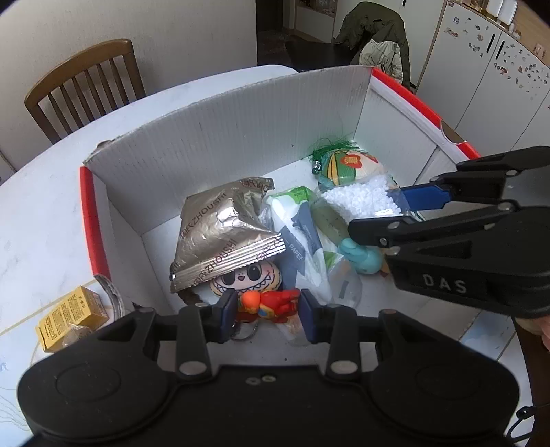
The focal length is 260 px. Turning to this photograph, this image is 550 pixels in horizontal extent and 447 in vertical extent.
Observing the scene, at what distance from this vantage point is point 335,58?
3.291 feet

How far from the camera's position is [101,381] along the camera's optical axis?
0.047 metres

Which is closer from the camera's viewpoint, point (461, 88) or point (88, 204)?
point (88, 204)

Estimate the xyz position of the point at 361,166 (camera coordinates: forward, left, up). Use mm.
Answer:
(200, -76, 58)

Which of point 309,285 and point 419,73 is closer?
point 309,285

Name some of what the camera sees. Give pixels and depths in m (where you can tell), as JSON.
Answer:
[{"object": "crumpled silver snack bag", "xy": [220, 234], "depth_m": 0.164}, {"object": "white corrugated box", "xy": [223, 137], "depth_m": 0.193}, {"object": "grinning plush doll", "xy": [248, 275], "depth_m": 0.170}, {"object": "white table", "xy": [45, 206]}, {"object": "teal toy", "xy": [361, 254], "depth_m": 0.168}, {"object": "yellow carton", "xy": [69, 313], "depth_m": 0.162}]

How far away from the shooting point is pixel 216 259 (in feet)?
0.548

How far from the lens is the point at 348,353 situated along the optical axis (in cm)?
6.8

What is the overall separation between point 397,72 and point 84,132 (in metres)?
1.111

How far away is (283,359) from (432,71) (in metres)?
1.873

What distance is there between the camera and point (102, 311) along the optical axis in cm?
18.5

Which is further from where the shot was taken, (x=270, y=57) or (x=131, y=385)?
(x=270, y=57)

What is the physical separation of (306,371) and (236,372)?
0.060 feet

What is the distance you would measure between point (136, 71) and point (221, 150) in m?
0.769

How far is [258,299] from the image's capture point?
0.475ft

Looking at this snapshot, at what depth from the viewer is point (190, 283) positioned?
168 millimetres

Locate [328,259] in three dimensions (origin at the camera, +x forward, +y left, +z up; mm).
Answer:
(166, -39, -15)

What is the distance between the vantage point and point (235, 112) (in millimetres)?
180
